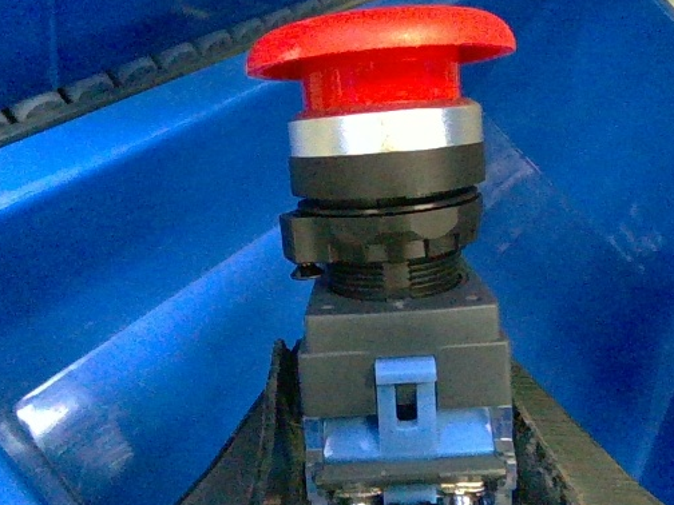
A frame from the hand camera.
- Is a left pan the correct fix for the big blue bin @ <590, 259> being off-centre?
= no
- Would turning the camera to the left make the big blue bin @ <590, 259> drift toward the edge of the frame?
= yes
